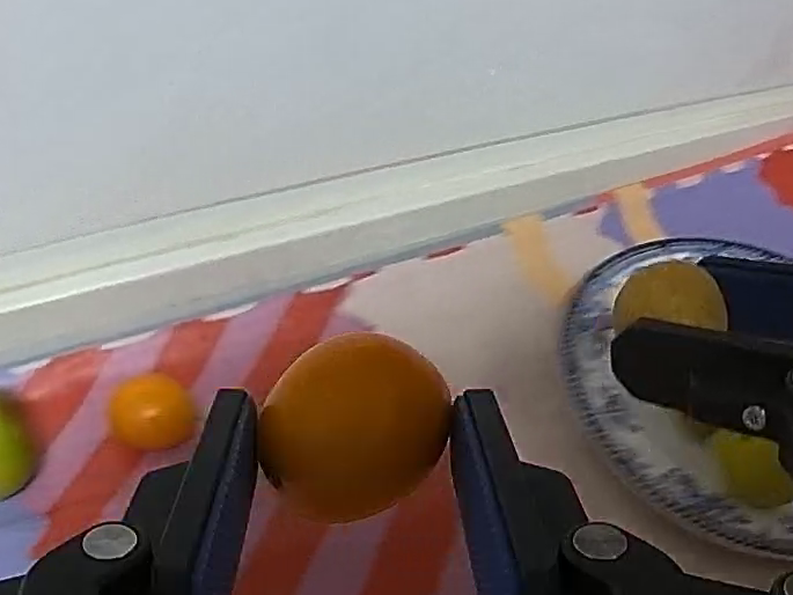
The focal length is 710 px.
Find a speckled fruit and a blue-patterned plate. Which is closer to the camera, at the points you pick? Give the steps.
Speckled fruit: at (358, 416), depth ≈ 10.4 cm
Blue-patterned plate: at (647, 442), depth ≈ 27.6 cm
Comparison: 10.4 < 27.6
Answer: speckled fruit
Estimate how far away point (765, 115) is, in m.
0.480
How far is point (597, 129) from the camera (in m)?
0.414
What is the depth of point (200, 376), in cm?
31.3
